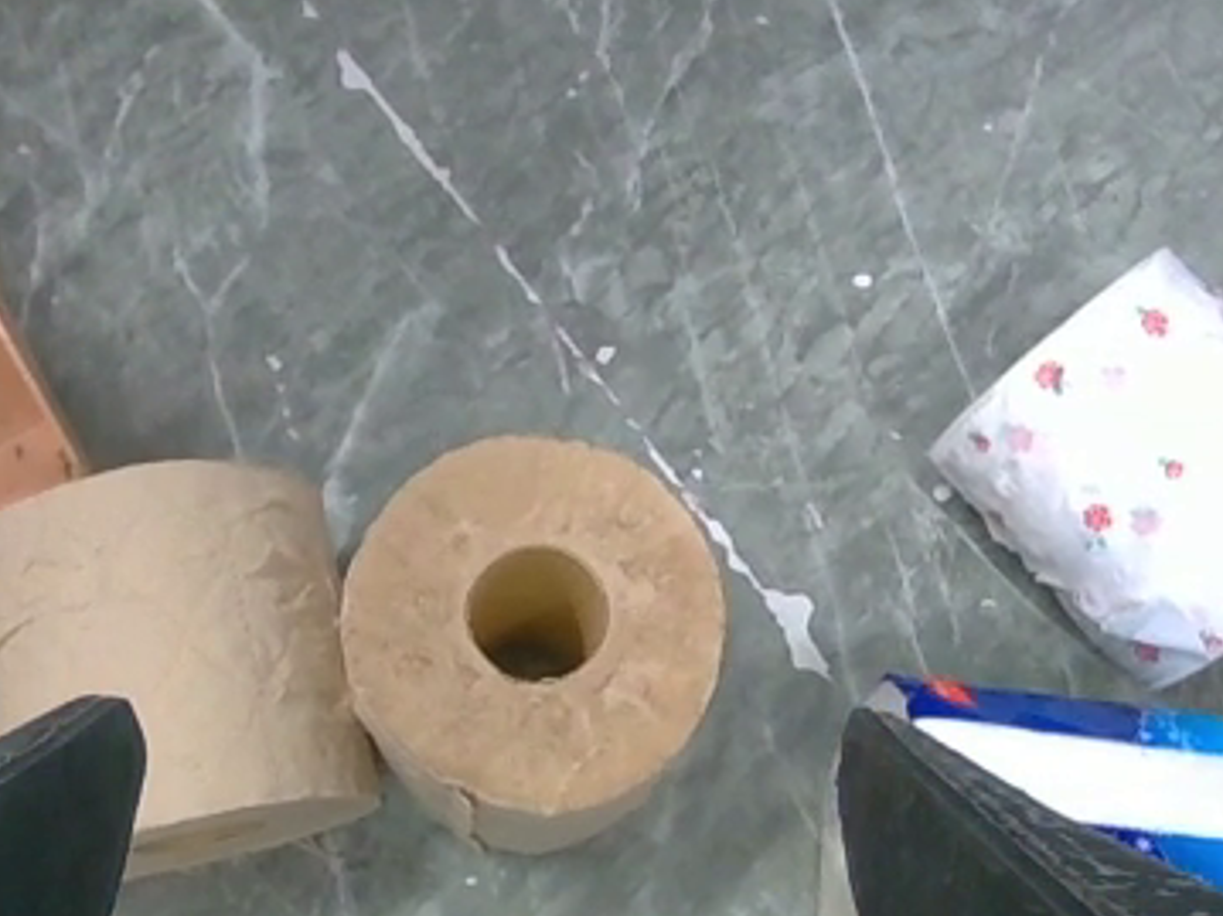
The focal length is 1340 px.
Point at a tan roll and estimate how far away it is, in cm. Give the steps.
Pixel: (529, 590)
Edge pixels: (395, 497), (667, 769)
Span in the image = sqrt((667 - 395)^2 + (769 - 497)^2) = 385 px
Physical span ≈ 11.1 cm
Distance from the camera = focal length * physical span / span in the image = 1340 * 11.1 / 385 = 38.6 cm
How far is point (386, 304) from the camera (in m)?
0.527
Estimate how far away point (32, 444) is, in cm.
49.3
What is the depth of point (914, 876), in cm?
12.2
